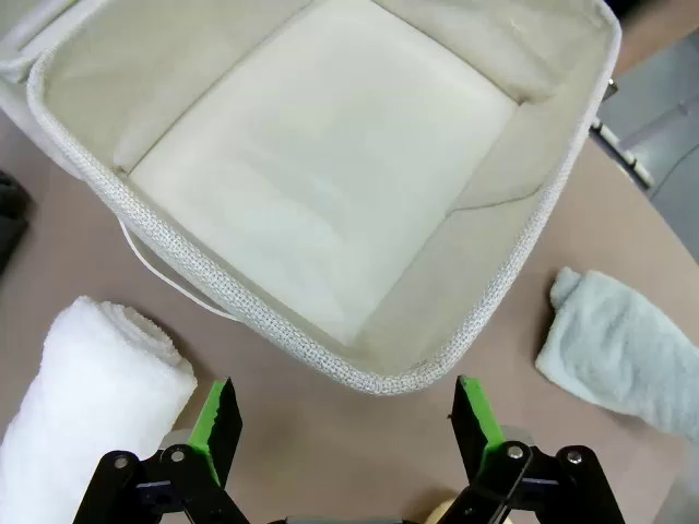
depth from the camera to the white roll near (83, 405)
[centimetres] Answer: 15.4 cm
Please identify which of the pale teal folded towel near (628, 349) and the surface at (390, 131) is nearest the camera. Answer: the pale teal folded towel near (628, 349)
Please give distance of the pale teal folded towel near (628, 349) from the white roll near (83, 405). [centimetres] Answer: 32.6 cm
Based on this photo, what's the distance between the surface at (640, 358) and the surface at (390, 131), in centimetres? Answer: 24.3 cm
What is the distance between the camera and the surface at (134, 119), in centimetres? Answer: 21.5 cm
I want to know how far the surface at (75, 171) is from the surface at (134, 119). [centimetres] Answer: 7.5 cm
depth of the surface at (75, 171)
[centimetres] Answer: 24.0 cm
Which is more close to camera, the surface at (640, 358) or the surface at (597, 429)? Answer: the surface at (640, 358)
